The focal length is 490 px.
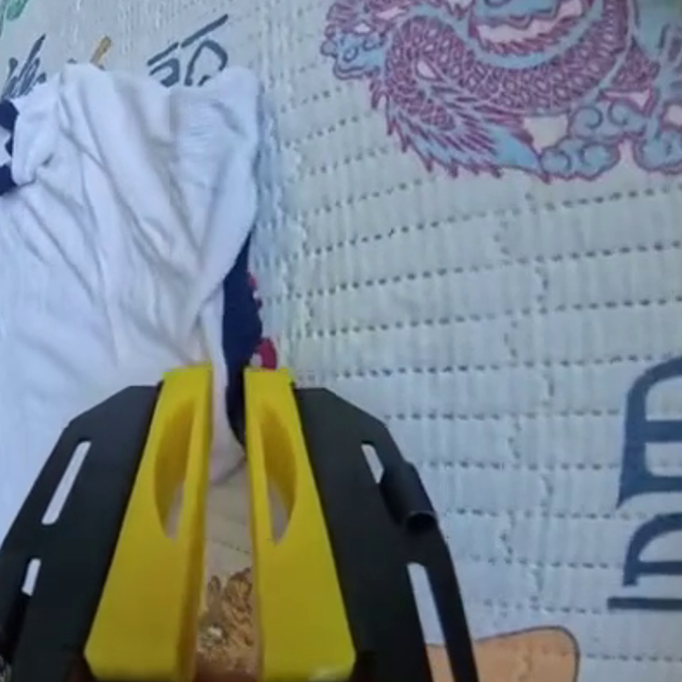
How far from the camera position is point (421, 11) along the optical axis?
13.8 centimetres

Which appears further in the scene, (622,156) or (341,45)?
(341,45)

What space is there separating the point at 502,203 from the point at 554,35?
0.052 m

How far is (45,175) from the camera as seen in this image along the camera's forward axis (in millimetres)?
253

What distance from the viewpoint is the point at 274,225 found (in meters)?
0.167

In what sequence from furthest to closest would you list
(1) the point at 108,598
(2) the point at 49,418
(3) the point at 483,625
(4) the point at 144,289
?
(2) the point at 49,418 → (4) the point at 144,289 → (3) the point at 483,625 → (1) the point at 108,598

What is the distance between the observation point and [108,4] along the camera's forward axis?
0.741ft

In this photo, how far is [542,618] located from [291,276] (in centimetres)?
13.0

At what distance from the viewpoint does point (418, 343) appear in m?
0.141

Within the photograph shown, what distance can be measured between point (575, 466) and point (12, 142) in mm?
355

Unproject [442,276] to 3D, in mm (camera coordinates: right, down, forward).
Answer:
(29, -18, 138)

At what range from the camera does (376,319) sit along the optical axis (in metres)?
0.147

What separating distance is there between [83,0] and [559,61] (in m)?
0.286

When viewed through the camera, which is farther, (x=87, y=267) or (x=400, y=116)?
(x=87, y=267)

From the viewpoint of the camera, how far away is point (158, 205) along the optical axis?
18.7cm

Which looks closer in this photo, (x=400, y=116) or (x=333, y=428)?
(x=333, y=428)

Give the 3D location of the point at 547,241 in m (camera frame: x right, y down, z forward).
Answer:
(0.055, -0.026, 0.124)

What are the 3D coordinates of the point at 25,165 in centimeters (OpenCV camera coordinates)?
(-19.4, -11.8, 25.6)

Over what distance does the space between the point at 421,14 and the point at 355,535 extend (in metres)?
0.150

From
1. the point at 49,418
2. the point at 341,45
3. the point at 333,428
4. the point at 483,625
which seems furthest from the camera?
the point at 49,418

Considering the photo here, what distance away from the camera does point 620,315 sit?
0.116 m

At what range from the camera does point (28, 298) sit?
265 millimetres
